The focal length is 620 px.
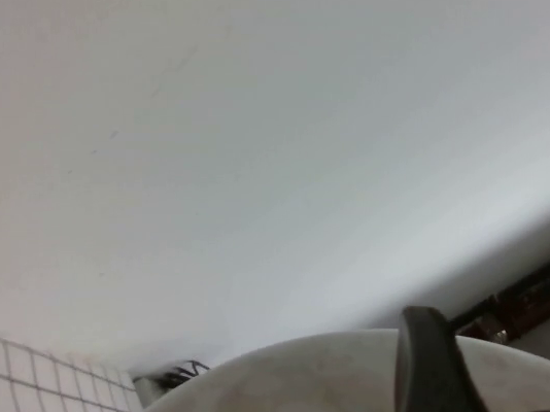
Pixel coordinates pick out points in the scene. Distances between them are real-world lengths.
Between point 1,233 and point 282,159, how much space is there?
0.769ft

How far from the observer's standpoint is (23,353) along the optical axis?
611 mm

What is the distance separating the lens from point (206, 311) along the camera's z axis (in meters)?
0.78

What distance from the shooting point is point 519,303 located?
2080 millimetres

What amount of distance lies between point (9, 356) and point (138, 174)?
0.802 feet

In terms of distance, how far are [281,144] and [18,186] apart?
0.21m

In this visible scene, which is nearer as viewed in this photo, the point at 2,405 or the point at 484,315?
the point at 2,405

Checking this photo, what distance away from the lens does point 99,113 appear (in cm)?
39.3

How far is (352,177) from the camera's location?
25.98 inches

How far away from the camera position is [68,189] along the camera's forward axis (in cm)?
44.1

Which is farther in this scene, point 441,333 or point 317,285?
point 317,285

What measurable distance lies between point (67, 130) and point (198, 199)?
0.17 m

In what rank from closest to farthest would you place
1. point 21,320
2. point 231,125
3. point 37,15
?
point 37,15 → point 231,125 → point 21,320

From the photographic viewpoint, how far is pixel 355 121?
0.56 metres

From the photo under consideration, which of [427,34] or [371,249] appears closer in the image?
[427,34]

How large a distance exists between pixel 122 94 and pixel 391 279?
80.6cm

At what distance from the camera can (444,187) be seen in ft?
2.75

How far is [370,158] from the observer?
64.2 centimetres

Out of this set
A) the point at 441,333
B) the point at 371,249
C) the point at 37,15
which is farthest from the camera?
the point at 371,249

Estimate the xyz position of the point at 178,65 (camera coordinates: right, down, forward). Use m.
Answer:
(-0.060, -0.089, 0.392)

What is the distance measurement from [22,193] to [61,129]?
0.201 ft

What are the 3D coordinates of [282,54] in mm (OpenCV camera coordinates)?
(5, -106, 432)

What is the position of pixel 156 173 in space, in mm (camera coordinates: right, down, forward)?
(-91, -25, 477)
